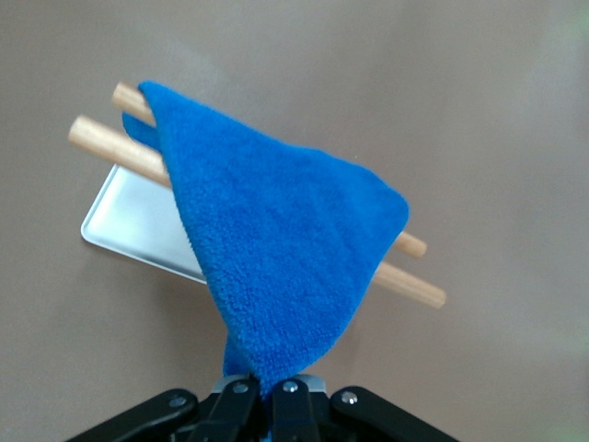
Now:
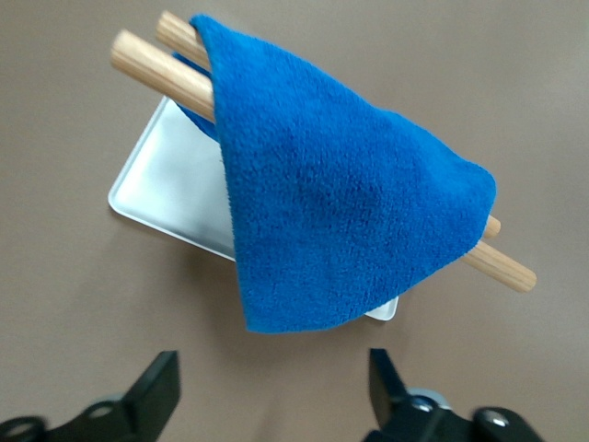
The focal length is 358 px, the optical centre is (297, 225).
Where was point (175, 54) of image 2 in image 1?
[128, 115]
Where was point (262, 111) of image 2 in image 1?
[196, 176]
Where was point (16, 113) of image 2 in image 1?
out of view
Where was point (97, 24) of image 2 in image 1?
[67, 69]
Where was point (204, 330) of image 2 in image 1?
[170, 343]
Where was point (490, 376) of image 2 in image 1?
[434, 373]
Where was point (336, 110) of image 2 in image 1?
[262, 168]
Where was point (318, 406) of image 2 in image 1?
hidden
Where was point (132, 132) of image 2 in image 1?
[101, 168]
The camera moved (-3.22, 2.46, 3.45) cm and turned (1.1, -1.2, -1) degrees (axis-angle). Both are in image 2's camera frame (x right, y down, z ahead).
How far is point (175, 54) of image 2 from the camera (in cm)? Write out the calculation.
In image 1: (128, 115)
Lens distortion: small
With the camera's turn undone = (128, 115) rotated by (-1.1, 1.2, 1) degrees = (140, 121)
Parallax in y = 121 - 54 = 67 px
Pixels from centre = 121 - 225 = -104 px
Depth = (focal length * move down - pixels from centre * move ahead) / parallax = (358 * 2.46 - (-104) * 3.45) / 67 = (880.68 - (-358.8)) / 67 = 1239.48 / 67 = 18.5 cm
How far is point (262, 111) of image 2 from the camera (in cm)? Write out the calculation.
In image 1: (196, 176)
Lens distortion: small
With the camera's turn undone = (196, 176) rotated by (-1.1, 1.2, 1) degrees = (205, 182)
Parallax in y = 182 - 111 = 71 px
Pixels from centre = 182 - 225 = -43 px
Depth = (focal length * move down - pixels from centre * move ahead) / parallax = (358 * 2.46 - (-43) * 3.45) / 71 = (880.68 - (-148.35)) / 71 = 1029.03 / 71 = 14.5 cm
